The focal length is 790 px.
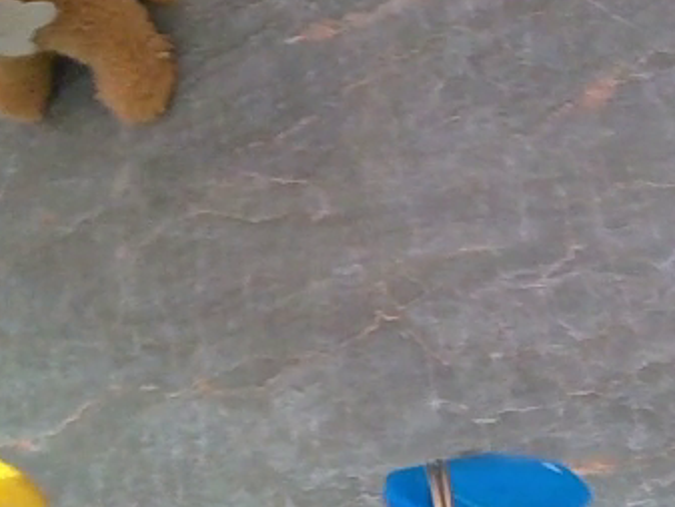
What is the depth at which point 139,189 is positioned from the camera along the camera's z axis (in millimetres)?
508

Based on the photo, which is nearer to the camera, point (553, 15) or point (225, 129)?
point (553, 15)

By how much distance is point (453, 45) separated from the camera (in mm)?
392

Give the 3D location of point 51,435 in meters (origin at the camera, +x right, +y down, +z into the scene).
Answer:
(-0.181, 0.118, 0.530)

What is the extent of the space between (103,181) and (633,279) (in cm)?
34.5

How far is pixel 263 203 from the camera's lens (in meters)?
0.450

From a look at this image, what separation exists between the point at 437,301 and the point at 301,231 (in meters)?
0.093

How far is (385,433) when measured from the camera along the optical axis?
0.389 metres

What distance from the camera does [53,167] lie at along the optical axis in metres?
0.557

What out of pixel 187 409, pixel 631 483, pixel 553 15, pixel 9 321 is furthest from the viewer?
pixel 9 321

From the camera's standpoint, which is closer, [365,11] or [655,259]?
[655,259]

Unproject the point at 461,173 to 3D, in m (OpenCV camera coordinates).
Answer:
(0.061, -0.039, 0.381)

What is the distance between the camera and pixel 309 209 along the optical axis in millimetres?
431

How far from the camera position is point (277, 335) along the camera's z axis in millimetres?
434

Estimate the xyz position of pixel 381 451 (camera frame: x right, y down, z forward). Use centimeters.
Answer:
(2.2, 9.9, 38.9)

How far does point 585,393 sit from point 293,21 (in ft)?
0.859

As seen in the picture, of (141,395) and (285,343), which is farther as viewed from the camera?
(141,395)

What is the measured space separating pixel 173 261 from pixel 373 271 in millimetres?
140

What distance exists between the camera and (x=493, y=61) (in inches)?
14.89

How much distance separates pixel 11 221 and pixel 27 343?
8.7 centimetres

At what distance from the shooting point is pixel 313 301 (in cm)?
42.3

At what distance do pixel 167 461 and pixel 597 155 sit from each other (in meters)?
0.300

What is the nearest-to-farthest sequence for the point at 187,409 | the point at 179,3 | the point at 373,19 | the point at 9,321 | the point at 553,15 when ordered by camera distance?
the point at 553,15 → the point at 373,19 → the point at 187,409 → the point at 179,3 → the point at 9,321
